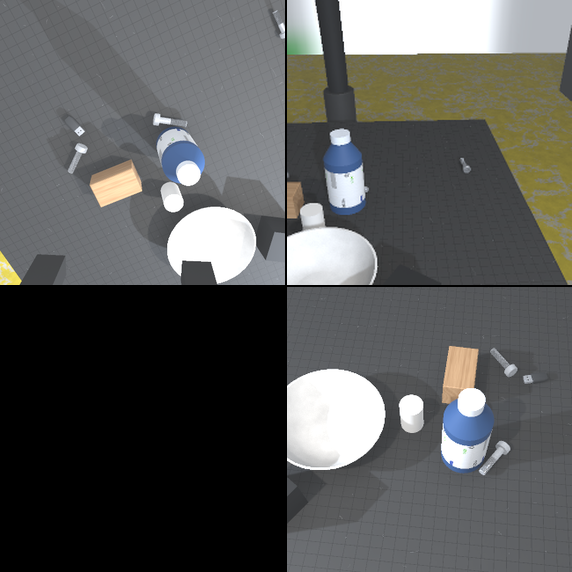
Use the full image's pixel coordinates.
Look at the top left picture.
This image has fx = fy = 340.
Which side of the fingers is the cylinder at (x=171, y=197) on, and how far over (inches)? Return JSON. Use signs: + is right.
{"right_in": 1.8}
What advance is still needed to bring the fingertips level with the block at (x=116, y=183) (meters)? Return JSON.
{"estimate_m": 0.363}
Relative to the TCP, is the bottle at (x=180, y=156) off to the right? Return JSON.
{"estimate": true}
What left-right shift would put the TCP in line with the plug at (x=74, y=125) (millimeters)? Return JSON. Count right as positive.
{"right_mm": -111}
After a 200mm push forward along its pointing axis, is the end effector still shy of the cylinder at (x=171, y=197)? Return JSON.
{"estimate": true}
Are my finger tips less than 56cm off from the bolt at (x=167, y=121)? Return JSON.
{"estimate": true}
